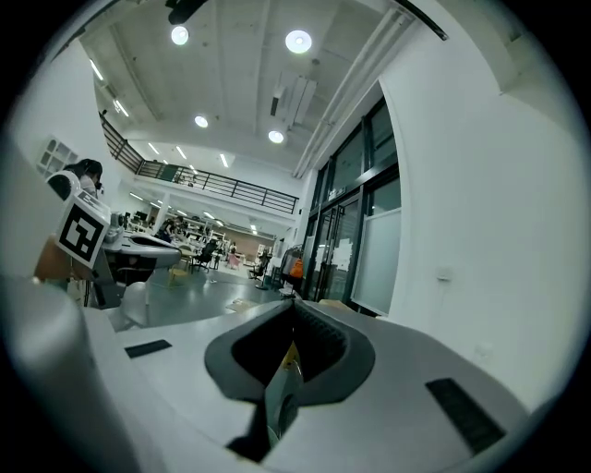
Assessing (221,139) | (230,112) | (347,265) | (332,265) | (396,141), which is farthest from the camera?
(221,139)

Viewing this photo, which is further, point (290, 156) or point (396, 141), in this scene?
point (290, 156)

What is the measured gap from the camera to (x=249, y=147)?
186.55 inches

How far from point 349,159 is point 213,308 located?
4.101 metres

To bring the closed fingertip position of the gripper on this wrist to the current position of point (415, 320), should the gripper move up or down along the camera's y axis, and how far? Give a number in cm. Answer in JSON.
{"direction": "down", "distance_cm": 53.4}

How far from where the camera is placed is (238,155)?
4.857m

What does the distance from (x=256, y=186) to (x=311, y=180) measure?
6.879ft

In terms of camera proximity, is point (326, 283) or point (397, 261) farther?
point (326, 283)

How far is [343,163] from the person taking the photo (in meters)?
3.310

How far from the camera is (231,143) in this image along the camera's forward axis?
4553 millimetres

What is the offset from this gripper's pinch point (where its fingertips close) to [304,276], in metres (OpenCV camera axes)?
(0.225, 1.034, 3.338)

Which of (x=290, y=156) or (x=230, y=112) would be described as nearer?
(x=230, y=112)

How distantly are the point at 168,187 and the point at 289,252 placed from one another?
5289mm

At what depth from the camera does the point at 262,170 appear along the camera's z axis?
207.24 inches

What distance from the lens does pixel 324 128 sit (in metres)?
3.288

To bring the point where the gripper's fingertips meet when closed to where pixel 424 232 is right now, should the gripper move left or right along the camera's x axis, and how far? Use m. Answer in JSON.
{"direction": "right", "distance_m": 0.941}

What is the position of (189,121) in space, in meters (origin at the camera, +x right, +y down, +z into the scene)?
(-3.977, -4.223, 3.630)

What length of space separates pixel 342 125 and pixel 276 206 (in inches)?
133.73

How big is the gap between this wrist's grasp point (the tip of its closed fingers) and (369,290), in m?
1.845

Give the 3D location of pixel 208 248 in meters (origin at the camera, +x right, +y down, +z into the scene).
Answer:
(-2.870, 0.469, 4.149)

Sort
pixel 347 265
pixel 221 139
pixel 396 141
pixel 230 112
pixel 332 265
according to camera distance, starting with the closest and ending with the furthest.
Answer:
1. pixel 396 141
2. pixel 347 265
3. pixel 332 265
4. pixel 230 112
5. pixel 221 139

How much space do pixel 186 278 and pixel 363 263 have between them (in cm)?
369.3

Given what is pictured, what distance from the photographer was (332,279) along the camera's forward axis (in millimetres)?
2365

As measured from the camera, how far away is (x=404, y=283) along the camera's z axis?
858mm

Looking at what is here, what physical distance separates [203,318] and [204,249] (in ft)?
10.169

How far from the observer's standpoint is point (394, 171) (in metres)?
1.545

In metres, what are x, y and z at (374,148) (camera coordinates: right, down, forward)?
(1.462, -1.588, 2.157)
